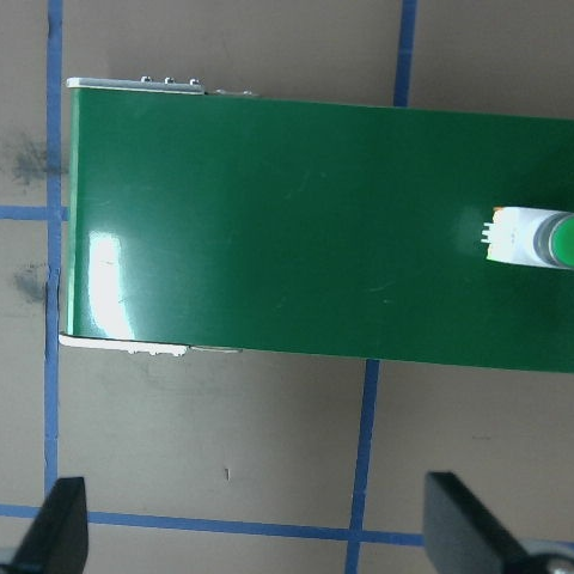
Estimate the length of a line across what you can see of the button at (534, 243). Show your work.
Actual span ~ 3.0 cm
Edges: (532, 265), (538, 209)
Span in the image = sqrt((538 - 532)**2 + (265 - 209)**2) = 56 px
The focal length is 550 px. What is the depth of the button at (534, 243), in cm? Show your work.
Distance from the camera = focal length * actual span / span in the image = 550 * 3.0 / 56 = 29.5 cm
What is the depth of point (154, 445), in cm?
42.7
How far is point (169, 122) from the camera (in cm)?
32.3
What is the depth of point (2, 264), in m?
0.41
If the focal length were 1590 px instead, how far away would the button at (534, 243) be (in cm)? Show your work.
Distance from the camera = focal length * actual span / span in the image = 1590 * 3.0 / 56 = 85.2 cm
